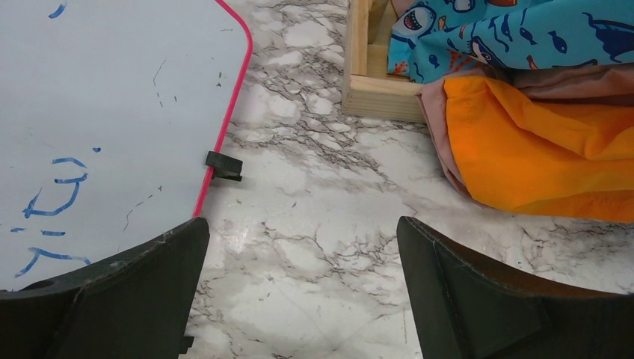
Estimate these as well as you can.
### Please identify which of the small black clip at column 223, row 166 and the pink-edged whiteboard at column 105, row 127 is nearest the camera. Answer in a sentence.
The closer one is the pink-edged whiteboard.

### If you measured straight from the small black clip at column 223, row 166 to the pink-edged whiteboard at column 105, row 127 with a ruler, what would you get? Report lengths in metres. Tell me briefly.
roughly 0.092 meters

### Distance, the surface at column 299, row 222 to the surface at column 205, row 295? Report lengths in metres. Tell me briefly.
Just about 0.109 meters.

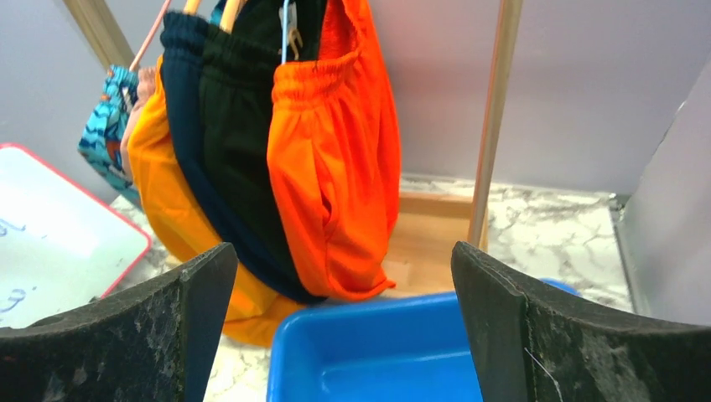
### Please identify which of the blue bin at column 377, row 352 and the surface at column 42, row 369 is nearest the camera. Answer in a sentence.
The closer one is the surface at column 42, row 369.

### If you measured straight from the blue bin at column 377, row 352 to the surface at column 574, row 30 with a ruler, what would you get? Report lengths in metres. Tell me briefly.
roughly 0.570 meters

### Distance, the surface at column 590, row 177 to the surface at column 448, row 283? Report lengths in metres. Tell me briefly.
Just about 0.371 meters.

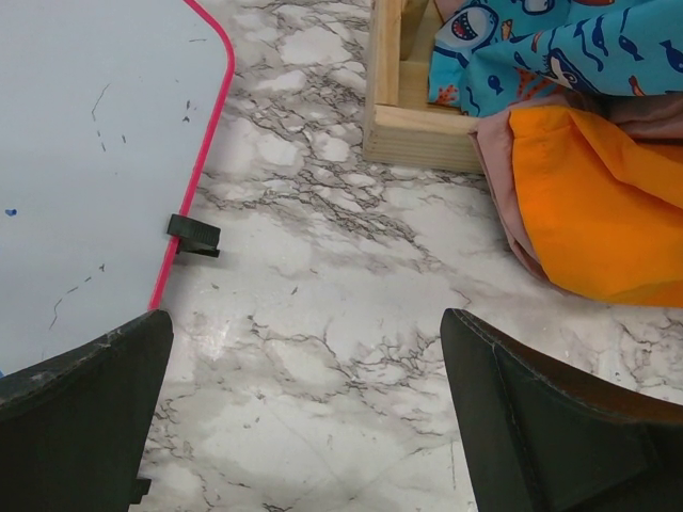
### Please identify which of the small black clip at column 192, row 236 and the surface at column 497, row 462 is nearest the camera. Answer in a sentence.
The closer one is the surface at column 497, row 462.

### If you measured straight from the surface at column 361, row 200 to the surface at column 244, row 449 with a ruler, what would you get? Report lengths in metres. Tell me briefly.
roughly 0.193 meters

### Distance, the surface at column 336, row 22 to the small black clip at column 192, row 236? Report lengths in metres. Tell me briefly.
Just about 0.241 meters.

